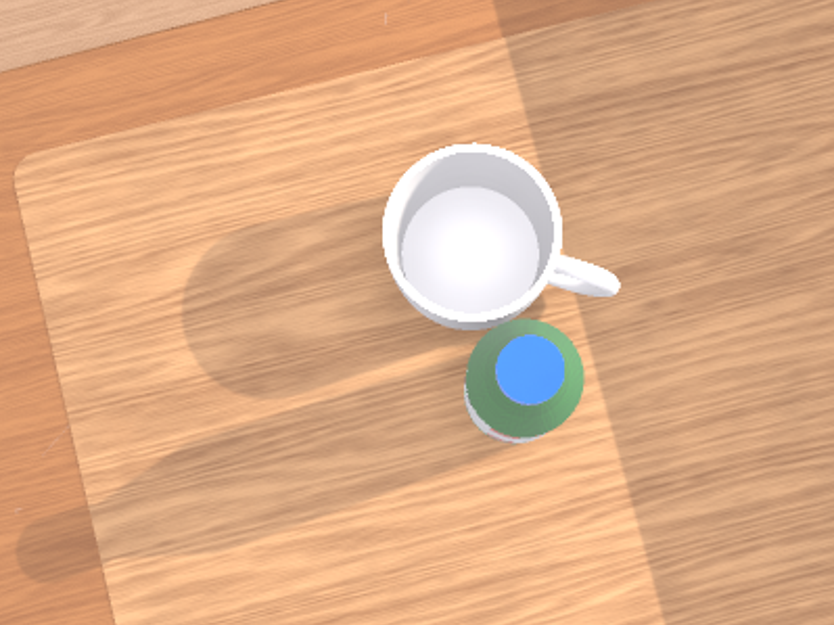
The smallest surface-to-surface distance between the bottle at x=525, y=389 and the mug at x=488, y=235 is 0.6 cm.
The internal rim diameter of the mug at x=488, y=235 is 8.2 cm.
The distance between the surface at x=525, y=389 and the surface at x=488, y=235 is 20.0 cm.
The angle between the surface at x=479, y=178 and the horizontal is 85 deg.
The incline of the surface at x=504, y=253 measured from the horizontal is 0 deg.
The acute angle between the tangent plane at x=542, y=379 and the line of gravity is 90 deg.
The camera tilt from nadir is 6 deg.
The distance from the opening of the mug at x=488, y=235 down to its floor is 8.1 cm.
